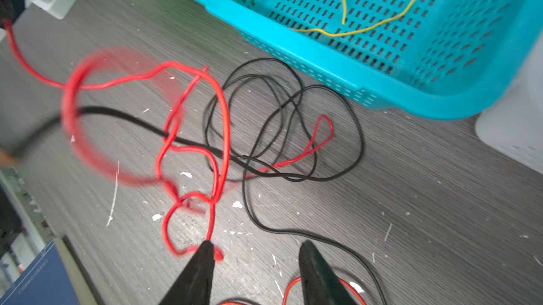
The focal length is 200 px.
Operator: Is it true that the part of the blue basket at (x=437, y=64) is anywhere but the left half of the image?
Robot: Yes.
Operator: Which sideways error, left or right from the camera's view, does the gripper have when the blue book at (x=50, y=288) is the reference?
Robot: Right.
